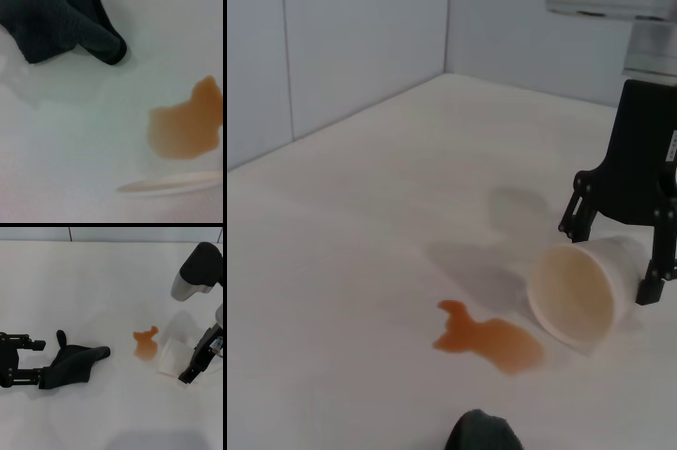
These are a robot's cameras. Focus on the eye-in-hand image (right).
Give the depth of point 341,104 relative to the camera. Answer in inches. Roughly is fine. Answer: Roughly 28 in.
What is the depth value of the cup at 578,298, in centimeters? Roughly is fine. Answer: 41 cm or so.
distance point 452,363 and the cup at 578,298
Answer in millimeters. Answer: I'd say 104 mm.
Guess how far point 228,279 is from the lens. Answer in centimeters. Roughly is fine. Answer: Looks like 43 cm.
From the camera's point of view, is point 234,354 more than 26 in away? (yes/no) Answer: no
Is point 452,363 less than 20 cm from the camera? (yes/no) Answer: no
